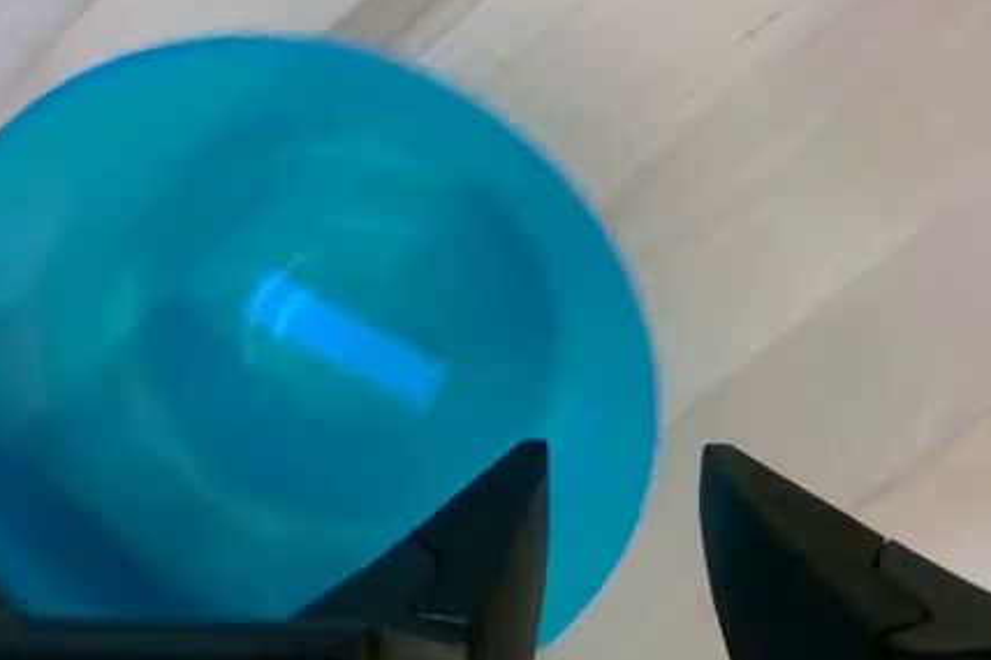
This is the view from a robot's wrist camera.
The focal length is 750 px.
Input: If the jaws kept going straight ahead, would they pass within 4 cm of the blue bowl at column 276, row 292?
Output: No
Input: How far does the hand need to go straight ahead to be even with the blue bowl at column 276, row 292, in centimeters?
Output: 5.7 cm ahead.
